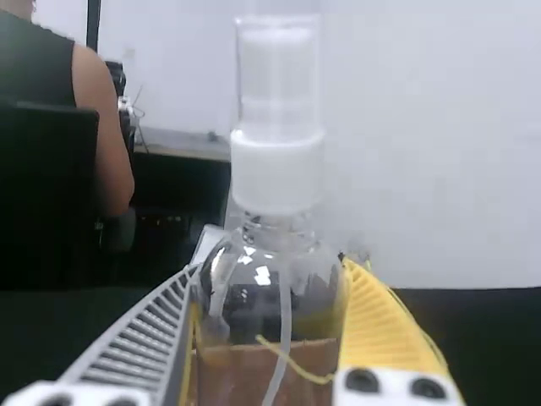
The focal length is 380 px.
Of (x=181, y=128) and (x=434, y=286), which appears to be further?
(x=181, y=128)

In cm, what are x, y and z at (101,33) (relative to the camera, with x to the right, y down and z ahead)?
(-80.8, -83.5, 194.5)

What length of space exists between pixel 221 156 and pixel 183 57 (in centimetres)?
61.1

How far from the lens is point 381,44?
1.131 m

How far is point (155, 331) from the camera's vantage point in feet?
0.304

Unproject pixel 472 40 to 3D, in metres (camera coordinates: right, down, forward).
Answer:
(0.459, -0.344, 0.833)

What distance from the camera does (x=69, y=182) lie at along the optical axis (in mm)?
563

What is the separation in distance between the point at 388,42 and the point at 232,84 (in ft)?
3.611

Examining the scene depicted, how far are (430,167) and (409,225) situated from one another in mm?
150

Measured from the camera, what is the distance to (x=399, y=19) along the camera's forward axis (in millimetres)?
1066

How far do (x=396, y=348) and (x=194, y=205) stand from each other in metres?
1.892

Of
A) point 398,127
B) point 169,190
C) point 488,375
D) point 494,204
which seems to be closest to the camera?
point 488,375

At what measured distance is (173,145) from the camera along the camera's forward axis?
5.933 feet

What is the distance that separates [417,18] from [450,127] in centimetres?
33.7

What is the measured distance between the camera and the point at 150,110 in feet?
6.795

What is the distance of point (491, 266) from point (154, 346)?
807 mm

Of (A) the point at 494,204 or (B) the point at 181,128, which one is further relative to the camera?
(B) the point at 181,128

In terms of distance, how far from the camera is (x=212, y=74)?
6.688ft

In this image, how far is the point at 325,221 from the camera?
132.7cm

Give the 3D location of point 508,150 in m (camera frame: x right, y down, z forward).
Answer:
(0.472, -0.093, 0.733)

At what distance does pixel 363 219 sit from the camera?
1134mm

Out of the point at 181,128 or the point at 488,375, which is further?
the point at 181,128

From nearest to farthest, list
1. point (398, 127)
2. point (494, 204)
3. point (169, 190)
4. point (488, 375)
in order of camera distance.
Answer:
point (488, 375) < point (494, 204) < point (398, 127) < point (169, 190)
